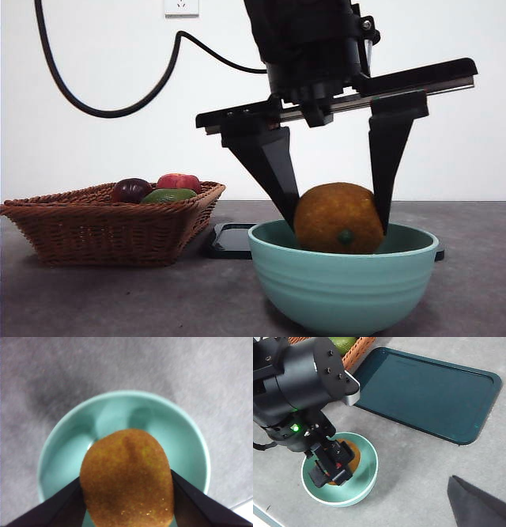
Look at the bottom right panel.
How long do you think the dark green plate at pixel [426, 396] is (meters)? Best guess, 0.270 m.
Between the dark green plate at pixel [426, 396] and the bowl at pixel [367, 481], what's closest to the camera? the bowl
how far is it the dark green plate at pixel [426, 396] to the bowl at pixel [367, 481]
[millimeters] That's roughly 206 mm.
